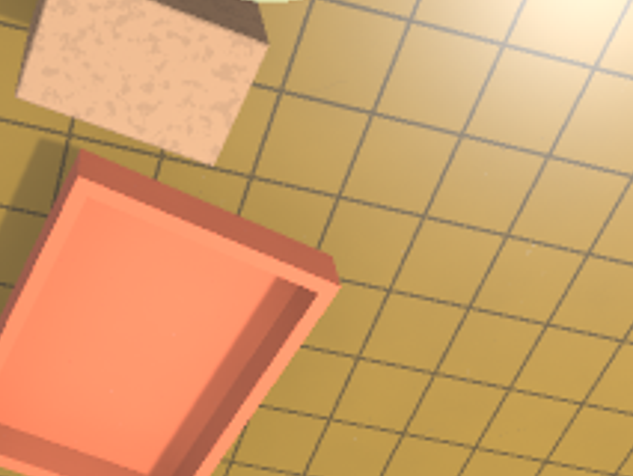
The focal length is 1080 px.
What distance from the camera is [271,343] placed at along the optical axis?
49.5 cm

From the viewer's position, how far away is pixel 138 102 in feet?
1.206

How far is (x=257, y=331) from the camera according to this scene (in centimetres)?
50.4

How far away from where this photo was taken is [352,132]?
1.520ft
